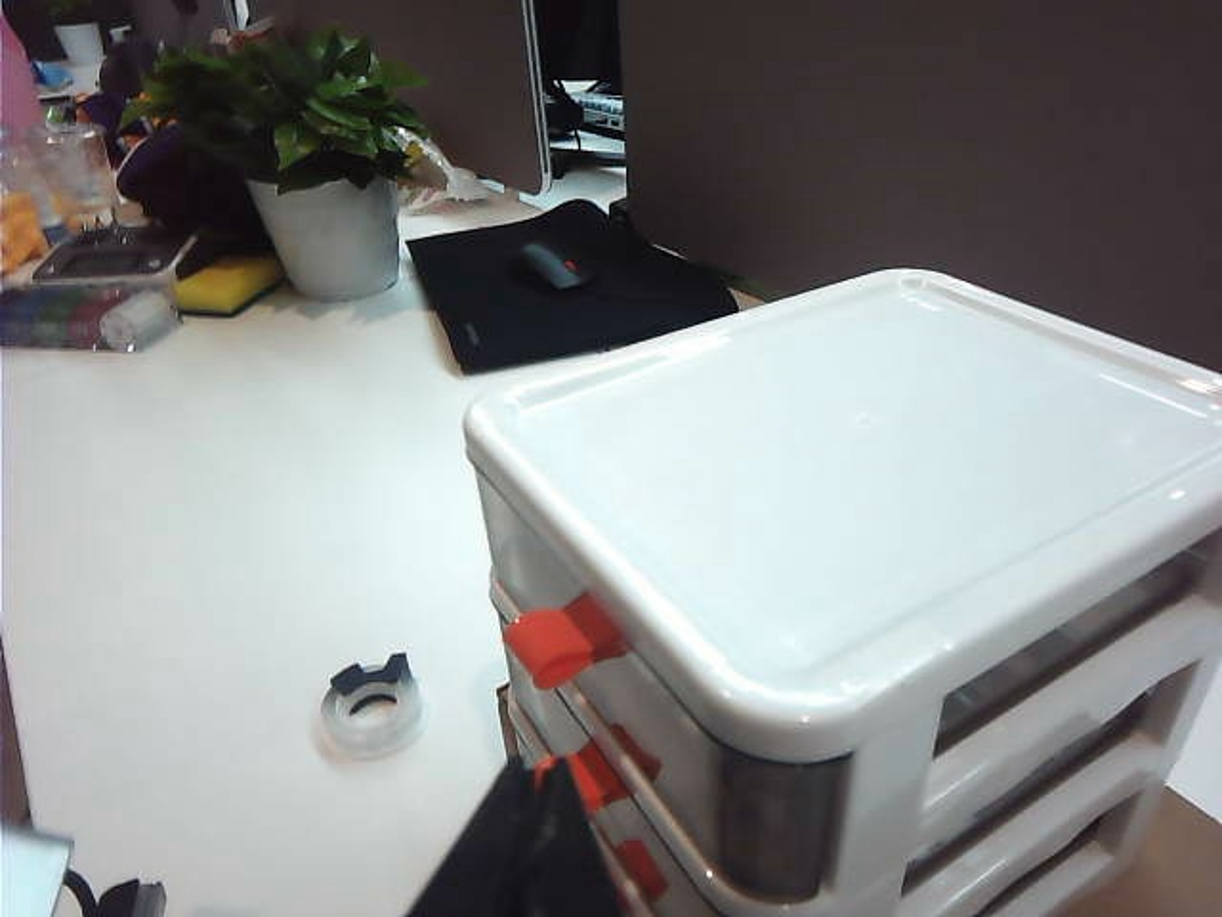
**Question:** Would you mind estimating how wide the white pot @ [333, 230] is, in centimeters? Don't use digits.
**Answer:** twelve centimetres

